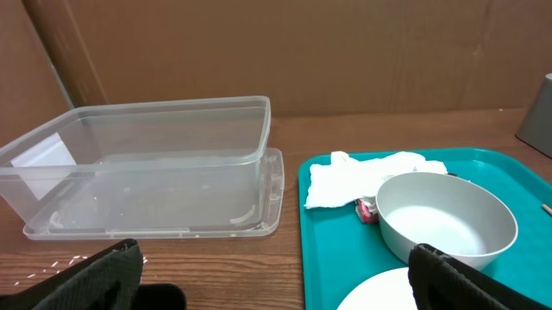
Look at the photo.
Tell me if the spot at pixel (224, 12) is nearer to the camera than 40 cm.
no

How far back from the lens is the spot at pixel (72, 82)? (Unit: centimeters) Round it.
The spot at pixel (72, 82) sits about 64 cm away.

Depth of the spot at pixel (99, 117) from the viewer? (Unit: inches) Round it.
17 in or so.

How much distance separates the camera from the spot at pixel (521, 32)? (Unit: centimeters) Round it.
Around 50 cm.

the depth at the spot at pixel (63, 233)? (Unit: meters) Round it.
It's 0.34 m away.

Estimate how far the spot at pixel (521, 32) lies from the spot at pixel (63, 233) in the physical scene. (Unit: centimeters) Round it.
It comes to 79 cm.

